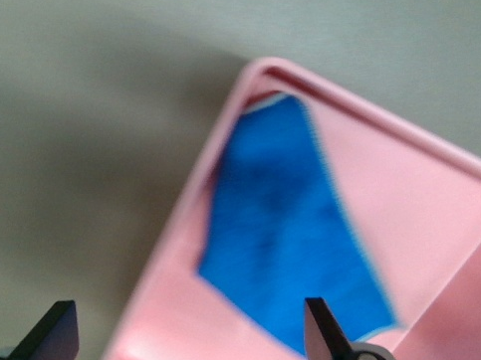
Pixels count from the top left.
Q: From the tips of the fingers, how far is it to the pink tray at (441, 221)? Use a full sentence.
A: From the fingertips, the distance to the pink tray comes to 9.3 inches.
